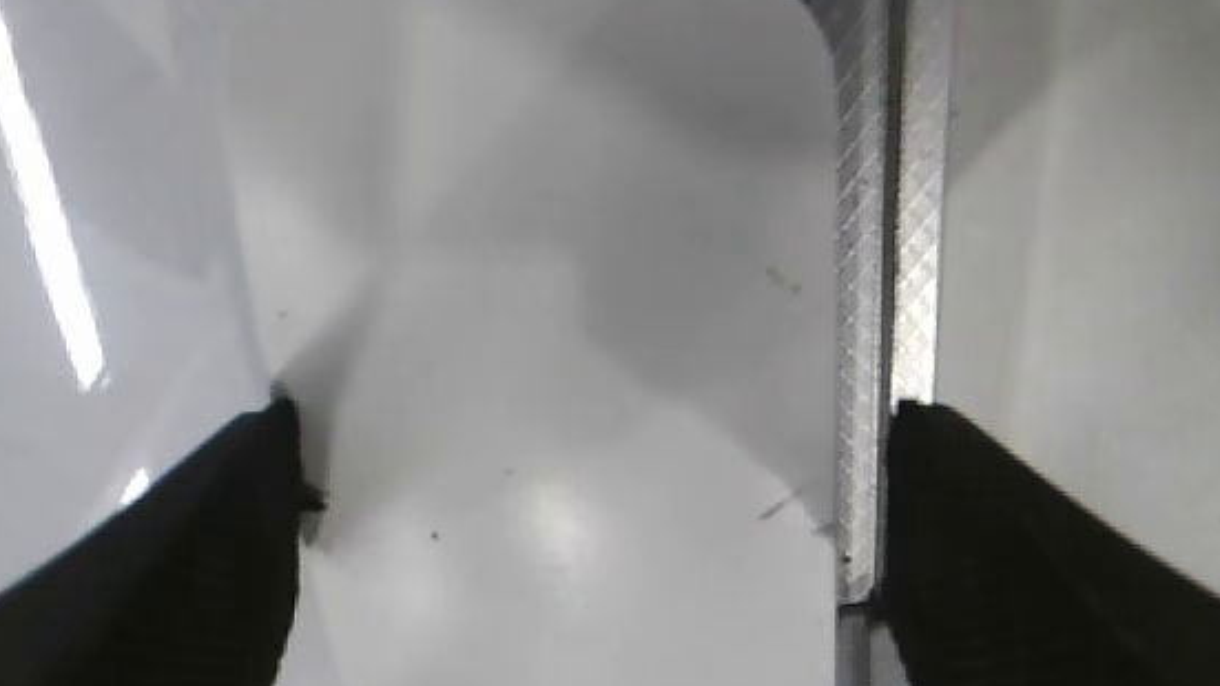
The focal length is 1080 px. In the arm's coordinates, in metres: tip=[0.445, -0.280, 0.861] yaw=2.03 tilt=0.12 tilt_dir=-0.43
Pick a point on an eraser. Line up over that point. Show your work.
Eraser: pixel (545, 313)
Going straight down, the gripper lands at: (588, 442)
Error right in the picture ~ -0.005 m
Error up in the picture ~ 0.016 m
Picture right, in the arm's axes = (cos(yaw), sin(yaw)) = (cos(2.03), sin(2.03)) = (-0.443, 0.896)
Picture up, in the arm's axes = (-sin(yaw), cos(yaw)) = (-0.896, -0.443)
Move = error right * picture right + error up * picture up = -0.005 * (-0.443, 0.896) + 0.016 * (-0.896, -0.443) = (-0.012, -0.012) m
Target = tip + move = (0.445, -0.280) + (-0.012, -0.012) = (0.433, -0.292) m
Distance to move = sqrt((-0.012)**2 + (-0.012)**2) = 0.017 m
Lined up to begin with (within 0.02 m)? 0.017 < 0.02, so yes
